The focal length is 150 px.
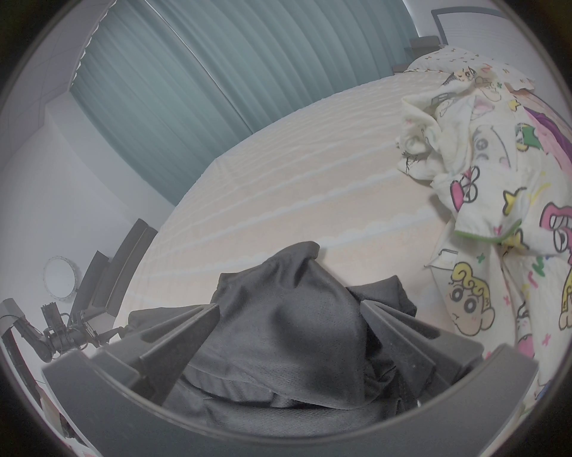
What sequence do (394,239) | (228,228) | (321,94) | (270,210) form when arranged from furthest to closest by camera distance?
1. (321,94)
2. (228,228)
3. (270,210)
4. (394,239)

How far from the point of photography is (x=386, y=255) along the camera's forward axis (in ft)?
0.407

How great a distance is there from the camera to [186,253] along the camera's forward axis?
1.079 ft

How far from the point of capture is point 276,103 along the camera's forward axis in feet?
3.475

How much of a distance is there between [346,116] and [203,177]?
2.880ft

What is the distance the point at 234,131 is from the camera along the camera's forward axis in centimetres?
128.1

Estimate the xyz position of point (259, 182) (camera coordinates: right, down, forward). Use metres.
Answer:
(-0.059, -0.106, 0.346)

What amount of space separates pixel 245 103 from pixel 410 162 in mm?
1417

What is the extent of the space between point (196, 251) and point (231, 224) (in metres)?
0.104

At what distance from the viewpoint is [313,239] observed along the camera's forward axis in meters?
0.177

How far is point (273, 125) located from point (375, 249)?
0.973 metres

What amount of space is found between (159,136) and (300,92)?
157.1 cm

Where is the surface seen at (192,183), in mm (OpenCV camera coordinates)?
(-1217, -596, 1802)

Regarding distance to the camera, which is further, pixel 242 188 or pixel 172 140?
pixel 172 140

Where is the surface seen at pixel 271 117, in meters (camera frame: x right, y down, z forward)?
(-0.119, -0.954, 1.150)

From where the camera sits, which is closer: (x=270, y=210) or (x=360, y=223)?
(x=360, y=223)

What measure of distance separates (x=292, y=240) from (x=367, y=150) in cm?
20.3

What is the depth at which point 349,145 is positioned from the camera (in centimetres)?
26.3

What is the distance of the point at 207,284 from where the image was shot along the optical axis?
22.2 centimetres

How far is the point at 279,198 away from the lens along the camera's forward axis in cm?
26.6

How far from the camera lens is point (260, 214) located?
26.4 cm

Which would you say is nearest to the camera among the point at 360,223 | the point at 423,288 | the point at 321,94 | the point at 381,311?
the point at 381,311

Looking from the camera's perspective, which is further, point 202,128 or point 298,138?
point 202,128
